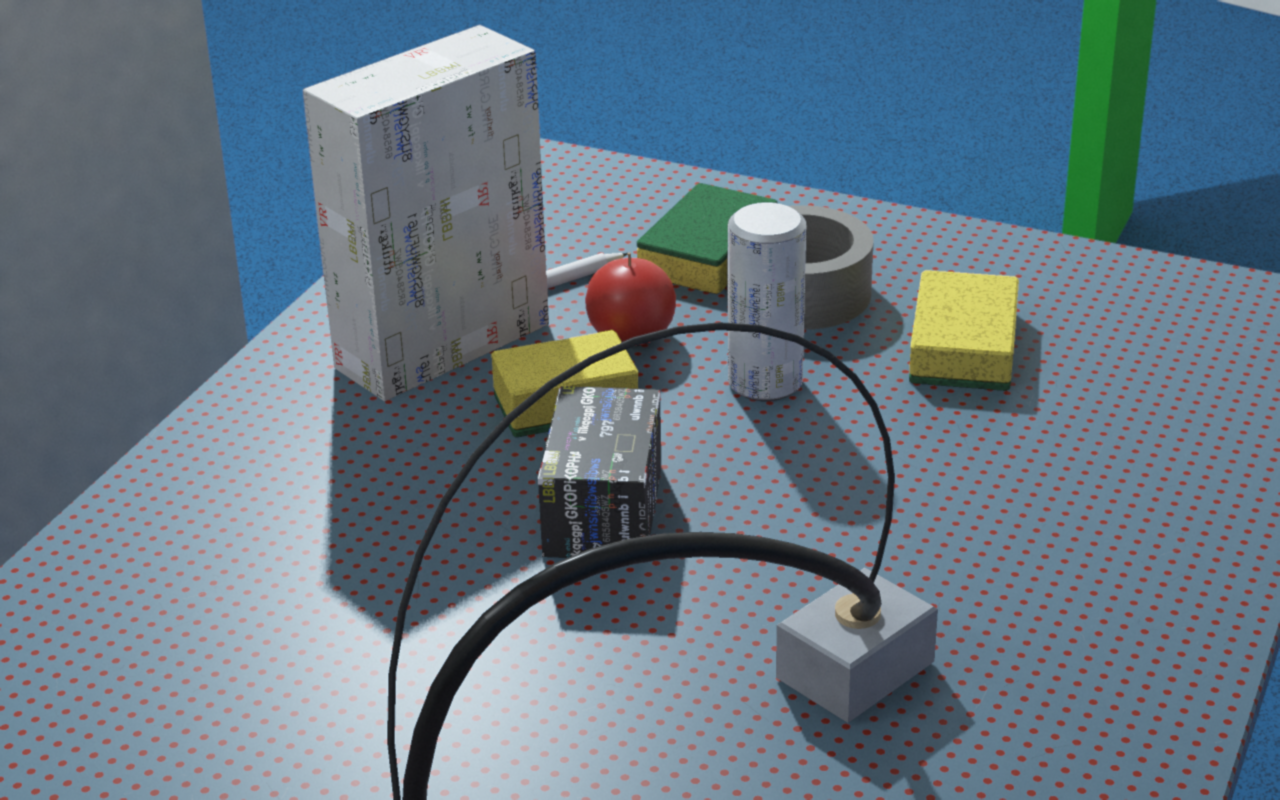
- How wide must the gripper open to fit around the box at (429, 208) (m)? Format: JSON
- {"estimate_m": 0.16}
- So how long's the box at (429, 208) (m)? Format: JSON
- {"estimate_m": 0.23}
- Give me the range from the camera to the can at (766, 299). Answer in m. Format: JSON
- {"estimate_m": 1.52}
